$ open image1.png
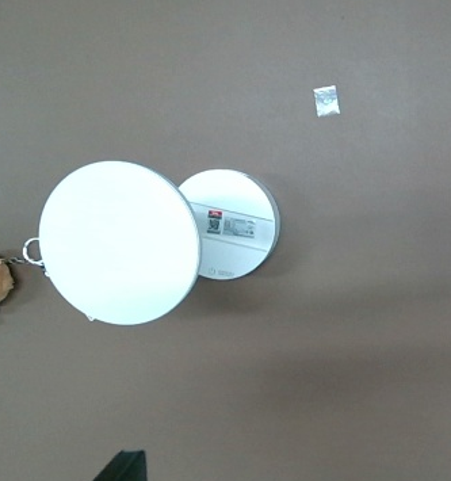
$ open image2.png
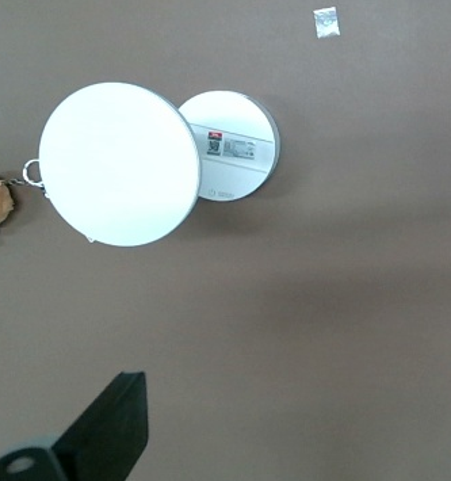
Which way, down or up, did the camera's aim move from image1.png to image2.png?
down
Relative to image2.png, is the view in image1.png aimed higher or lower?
higher
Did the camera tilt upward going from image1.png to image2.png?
no
